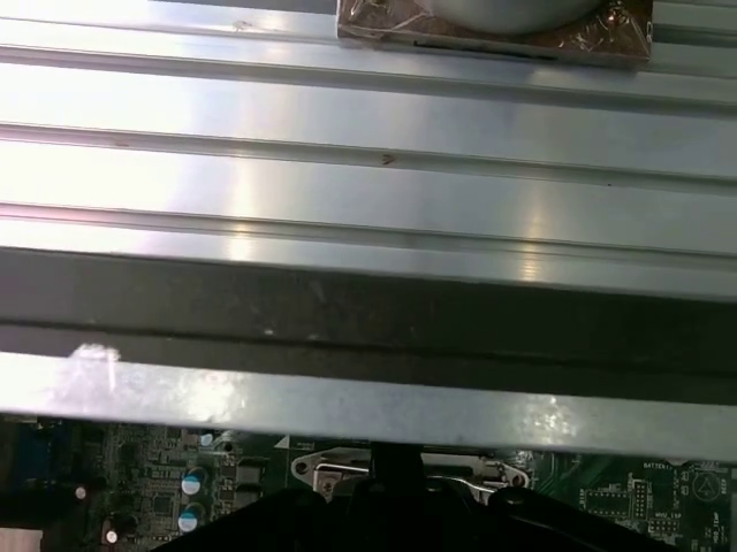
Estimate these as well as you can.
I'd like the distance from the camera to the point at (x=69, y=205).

roughly 221 mm

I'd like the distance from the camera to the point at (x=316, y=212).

roughly 229 mm

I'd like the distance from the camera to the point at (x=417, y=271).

roughly 229 mm

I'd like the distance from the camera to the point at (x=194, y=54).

roughly 229 mm

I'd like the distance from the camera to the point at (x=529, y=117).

roughly 233 mm

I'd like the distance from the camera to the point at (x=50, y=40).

roughly 226 mm

